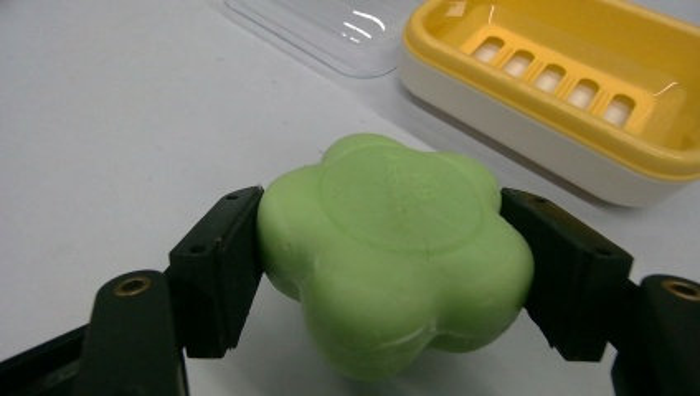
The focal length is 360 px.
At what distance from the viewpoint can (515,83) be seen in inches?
5.42

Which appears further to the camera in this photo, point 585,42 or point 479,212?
point 585,42

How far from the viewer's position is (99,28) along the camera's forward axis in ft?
0.681

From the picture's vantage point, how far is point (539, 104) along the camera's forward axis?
0.135 meters

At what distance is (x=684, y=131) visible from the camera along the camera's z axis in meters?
0.145

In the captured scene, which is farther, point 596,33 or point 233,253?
point 596,33

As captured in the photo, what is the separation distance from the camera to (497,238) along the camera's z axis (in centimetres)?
7.6

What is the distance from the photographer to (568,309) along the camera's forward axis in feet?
0.233

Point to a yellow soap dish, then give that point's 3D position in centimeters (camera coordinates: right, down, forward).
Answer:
[570, 91], at (11.0, -5.3, 17.7)

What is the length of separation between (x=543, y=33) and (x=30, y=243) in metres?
0.257

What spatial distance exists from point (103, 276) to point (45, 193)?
0.051 meters

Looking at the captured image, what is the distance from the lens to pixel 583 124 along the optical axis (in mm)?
129

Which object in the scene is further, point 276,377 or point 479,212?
point 276,377

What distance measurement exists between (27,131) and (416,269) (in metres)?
0.197

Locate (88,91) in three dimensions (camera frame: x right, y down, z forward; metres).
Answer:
(-0.133, -0.055, 0.182)

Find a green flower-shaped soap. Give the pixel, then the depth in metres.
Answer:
(397, 248), 0.072 metres

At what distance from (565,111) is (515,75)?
0.062 metres

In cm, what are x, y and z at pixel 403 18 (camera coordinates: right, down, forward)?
(3.4, -11.0, 21.8)

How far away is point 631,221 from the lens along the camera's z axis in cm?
14.9
